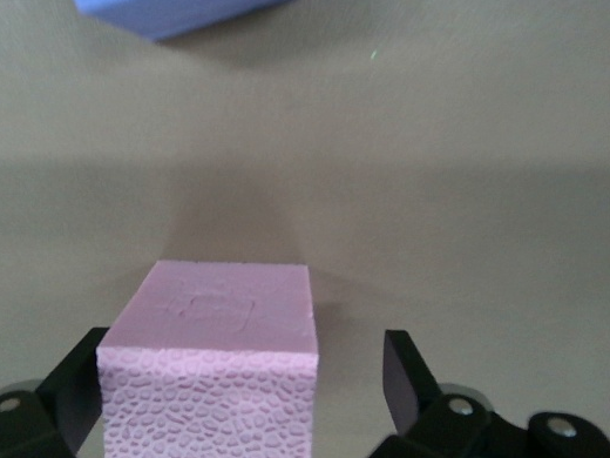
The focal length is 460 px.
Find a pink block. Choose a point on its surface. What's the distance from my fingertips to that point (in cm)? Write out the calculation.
Where the fingertips would meet: at (249, 355), depth ≈ 16.4 cm
Pink block: at (208, 359), depth ≈ 11.9 cm
Ahead = object depth - fingertip depth = 11.9 - 16.4 = -4.5 cm
Right of the fingertips ≈ -0.8 cm
Down from the fingertips ≈ -1.6 cm
Total distance = √(ahead² + right² + down²) = √((-4.5)² + (-0.8)² + (-1.6)²) = 4.8 cm
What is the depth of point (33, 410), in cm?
10.2
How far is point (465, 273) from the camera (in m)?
0.178
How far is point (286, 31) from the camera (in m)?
0.160
